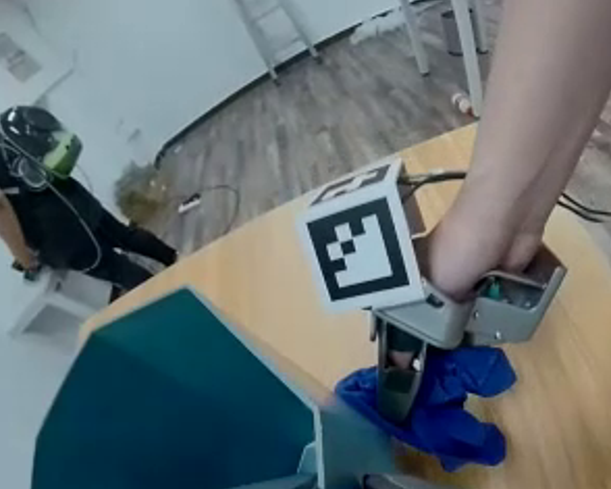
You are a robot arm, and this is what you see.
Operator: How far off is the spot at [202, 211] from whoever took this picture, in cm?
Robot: 256.5 cm.
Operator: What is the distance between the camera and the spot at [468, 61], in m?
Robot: 1.469 m.
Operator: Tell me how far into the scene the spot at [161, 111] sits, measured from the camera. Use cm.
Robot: 365.0 cm.
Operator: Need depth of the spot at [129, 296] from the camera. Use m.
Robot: 0.792 m.
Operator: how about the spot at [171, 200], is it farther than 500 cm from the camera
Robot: Nope.
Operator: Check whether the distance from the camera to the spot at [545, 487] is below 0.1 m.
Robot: Nope.
